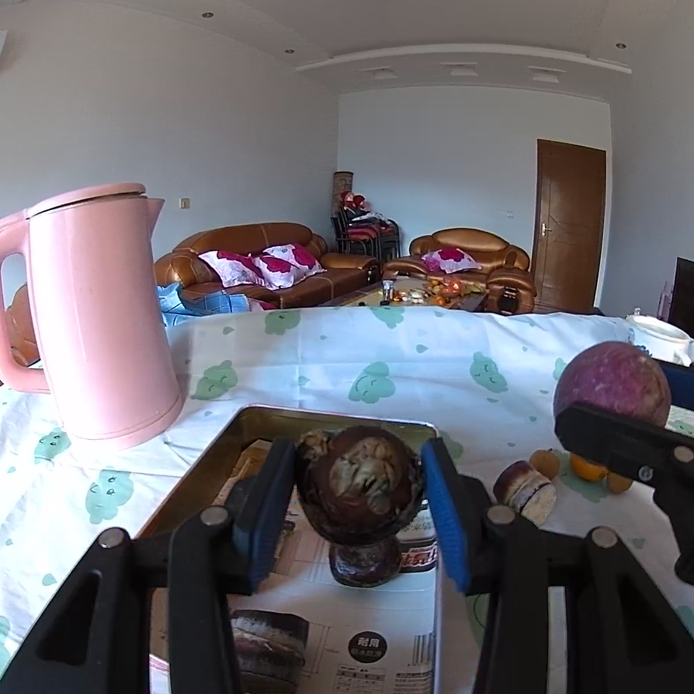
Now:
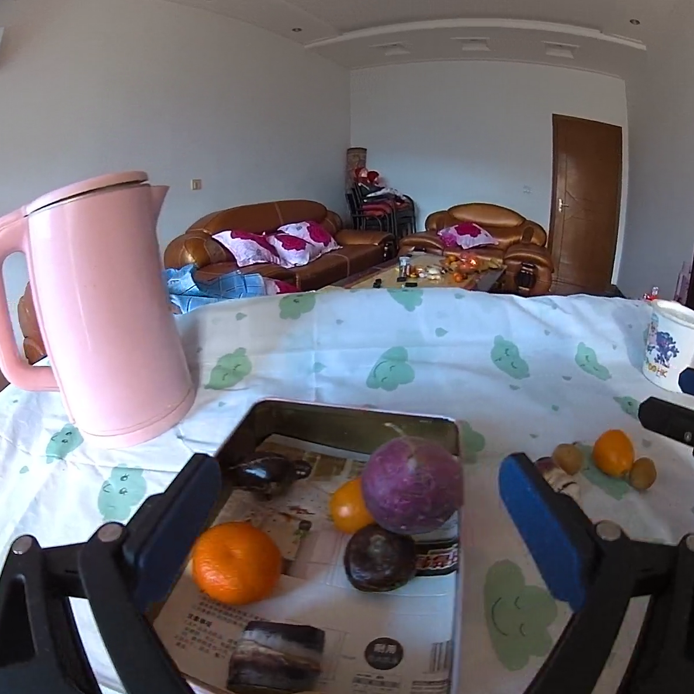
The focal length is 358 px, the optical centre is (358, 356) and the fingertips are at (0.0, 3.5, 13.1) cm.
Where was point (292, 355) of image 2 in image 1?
[277, 369]
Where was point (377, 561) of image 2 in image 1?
[362, 557]
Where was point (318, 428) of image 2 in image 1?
[302, 434]
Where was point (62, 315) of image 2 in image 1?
[58, 317]
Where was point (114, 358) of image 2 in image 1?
[107, 363]
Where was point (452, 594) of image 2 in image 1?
[433, 590]
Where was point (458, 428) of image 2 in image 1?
[437, 435]
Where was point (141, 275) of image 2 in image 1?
[135, 283]
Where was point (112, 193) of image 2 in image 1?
[112, 202]
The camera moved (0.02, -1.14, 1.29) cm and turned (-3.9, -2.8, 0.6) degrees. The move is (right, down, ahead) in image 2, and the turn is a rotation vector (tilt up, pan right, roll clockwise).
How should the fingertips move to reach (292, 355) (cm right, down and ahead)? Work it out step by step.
Match in image 1: (277, 369)
Lens distortion: small
Corrected for the turn = (277, 369) rotated by (3.9, 2.8, -0.6) degrees = (295, 345)
Shift in y = 345 - 355 = -10 px
Pixels from centre = 345 - 356 = -11 px
Depth = (focal length * move down - pixels from centre * move ahead) / shift = (358 * (-1.14) - (-11) * 1.29) / (-10) = (-408.12 - (-14.19)) / (-10) = -393.93 / (-10) = 39.4 cm
Right of the camera = (x - centre x) * depth / focal length = (292 - 358) * 39.4 / 358 = -7.3 cm
Down from the camera = (y - centre y) * depth / focal length = (355 - 356) * 39.4 / 358 = -0.1 cm
From the fingertips = (right, down, depth) - fingertips = (-7.3, -0.1, 39.4) - (0.0, 3.5, 13.1) = (-7.3, -3.6, 26.3) cm
Between the fingers? no
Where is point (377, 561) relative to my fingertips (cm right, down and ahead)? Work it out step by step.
Match in image 1: (362, 557)
Lens distortion: too large to triangulate
Depth ~ 16.0 cm
Right of the camera ~ 1.0 cm
Down from the camera ~ 10.4 cm
From the fingertips = (right, down, depth) - fingertips = (1.0, 10.4, 16.0) - (0.0, 3.5, 13.1) = (1.0, 6.9, 2.9) cm
Between the fingers? no
